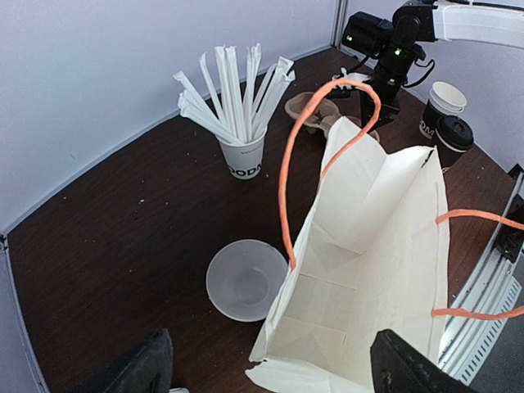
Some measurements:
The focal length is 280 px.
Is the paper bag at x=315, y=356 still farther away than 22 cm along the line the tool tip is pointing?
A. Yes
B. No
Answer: B
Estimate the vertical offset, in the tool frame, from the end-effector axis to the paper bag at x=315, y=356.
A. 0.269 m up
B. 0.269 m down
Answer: B
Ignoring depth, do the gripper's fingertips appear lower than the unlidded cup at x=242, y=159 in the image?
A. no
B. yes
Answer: B
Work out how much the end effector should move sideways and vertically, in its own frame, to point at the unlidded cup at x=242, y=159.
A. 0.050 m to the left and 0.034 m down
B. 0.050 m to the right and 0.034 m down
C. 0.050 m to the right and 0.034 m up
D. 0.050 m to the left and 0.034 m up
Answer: A
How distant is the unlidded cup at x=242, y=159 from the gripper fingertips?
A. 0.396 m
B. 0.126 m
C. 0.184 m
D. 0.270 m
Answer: A
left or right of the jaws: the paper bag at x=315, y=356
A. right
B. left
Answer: A
